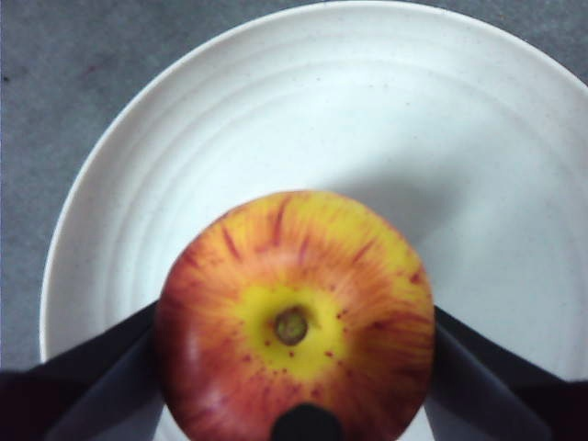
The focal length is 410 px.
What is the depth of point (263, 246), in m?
0.088
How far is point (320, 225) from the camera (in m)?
0.090
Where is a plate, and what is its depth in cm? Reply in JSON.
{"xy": [415, 110], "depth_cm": 15.3}
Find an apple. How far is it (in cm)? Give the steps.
Position in the image: (297, 302)
Opposite edges: (155, 316), (433, 316)
Apparent span = 433 - 155 = 278 px
Physical span: about 6.3 cm
Depth = focal length * physical span / apparent span = 410 * 6.3 / 278 = 9.3 cm
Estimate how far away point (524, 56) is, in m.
0.137
